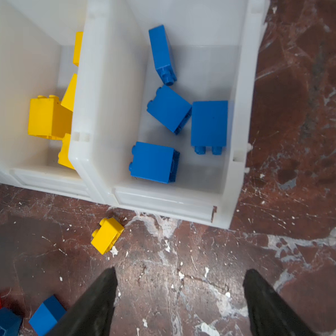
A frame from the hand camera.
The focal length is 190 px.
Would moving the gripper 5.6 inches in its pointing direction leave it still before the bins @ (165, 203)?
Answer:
No
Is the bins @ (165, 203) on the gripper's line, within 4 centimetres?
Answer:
Yes
